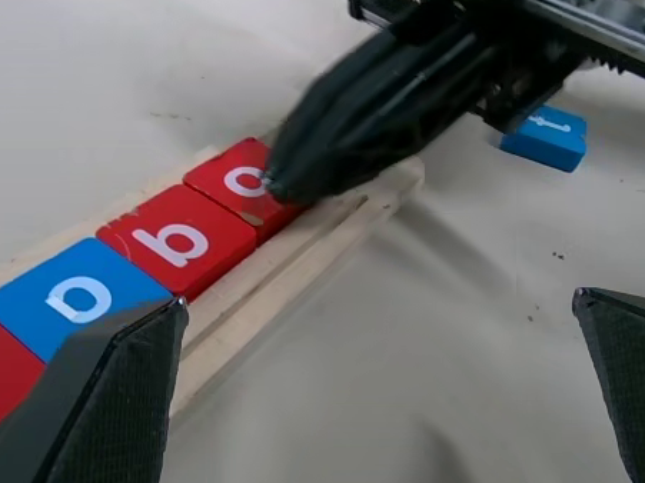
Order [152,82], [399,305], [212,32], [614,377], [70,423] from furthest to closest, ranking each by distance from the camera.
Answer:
[212,32] > [152,82] > [399,305] > [614,377] > [70,423]

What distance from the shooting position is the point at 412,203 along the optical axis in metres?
0.191

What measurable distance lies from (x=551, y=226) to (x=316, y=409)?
11.2 cm

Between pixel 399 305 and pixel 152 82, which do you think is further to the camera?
pixel 152 82

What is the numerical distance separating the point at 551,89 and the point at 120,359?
0.465 ft

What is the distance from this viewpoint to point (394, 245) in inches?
6.89

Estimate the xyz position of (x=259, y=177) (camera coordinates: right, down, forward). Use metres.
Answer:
(-0.019, -0.019, 0.175)

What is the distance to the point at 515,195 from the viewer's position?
0.204 meters

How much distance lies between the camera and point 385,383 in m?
0.137

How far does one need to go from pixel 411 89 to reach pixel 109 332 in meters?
0.102

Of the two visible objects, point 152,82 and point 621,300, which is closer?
point 621,300

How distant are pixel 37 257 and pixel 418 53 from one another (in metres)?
0.113

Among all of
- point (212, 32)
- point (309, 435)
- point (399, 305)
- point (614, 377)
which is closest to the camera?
point (614, 377)

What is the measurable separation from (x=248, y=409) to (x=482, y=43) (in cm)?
11.2

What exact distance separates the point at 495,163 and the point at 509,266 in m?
0.057

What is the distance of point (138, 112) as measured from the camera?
8.14 inches

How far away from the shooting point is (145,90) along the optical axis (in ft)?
0.713

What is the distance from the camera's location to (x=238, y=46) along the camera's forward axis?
0.829 ft

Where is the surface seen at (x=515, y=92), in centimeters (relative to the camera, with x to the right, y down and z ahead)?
(5.6, -4.3, 16.5)

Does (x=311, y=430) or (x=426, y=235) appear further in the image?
(x=426, y=235)

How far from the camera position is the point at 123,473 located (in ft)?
0.235

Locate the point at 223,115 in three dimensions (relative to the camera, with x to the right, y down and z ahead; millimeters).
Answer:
(-36, -47, 213)

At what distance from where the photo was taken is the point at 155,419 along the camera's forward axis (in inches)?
3.35
